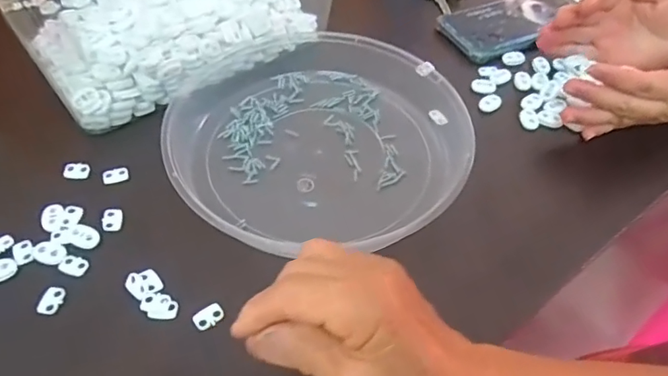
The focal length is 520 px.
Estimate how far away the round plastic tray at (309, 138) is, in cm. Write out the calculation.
Edges: (160, 144), (476, 144)
Actual span ~ 25.8 cm
Apparent span = 476 - 160 = 316 px
Distance = focal length * actual span / apparent span = 520 * 25.8 / 316 = 42.5 cm
